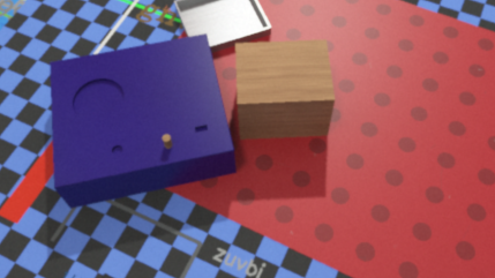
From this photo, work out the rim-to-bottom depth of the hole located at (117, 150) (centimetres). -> 0.3 cm
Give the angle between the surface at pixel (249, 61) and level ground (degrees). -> 0°
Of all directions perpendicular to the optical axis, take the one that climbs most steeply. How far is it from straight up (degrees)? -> 62°
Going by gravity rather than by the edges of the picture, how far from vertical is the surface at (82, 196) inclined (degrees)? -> 0°
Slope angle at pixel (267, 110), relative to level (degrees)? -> 90°
